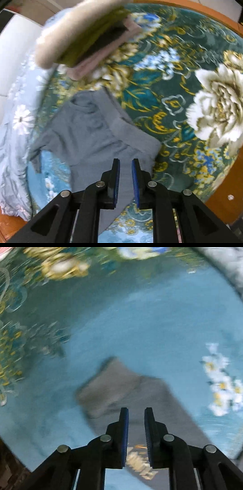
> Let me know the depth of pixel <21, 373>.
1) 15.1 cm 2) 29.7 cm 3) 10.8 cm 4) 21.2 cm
4)
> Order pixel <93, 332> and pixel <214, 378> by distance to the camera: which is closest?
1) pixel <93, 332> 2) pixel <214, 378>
1)
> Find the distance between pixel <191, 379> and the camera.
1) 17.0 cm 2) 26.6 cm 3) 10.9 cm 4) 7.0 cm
2)
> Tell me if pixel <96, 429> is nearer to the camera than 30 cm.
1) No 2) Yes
2)
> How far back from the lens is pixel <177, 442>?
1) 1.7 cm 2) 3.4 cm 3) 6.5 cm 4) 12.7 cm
3)
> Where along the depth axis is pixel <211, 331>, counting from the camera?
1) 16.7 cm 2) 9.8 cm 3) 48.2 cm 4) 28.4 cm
4)
